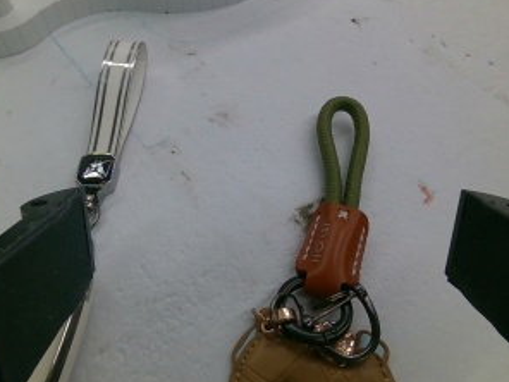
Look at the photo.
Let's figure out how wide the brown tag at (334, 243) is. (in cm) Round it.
The brown tag at (334, 243): about 2 cm.
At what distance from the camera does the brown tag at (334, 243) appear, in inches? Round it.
Its depth is about 6 in.
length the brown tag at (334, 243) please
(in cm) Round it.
Roughly 4 cm.
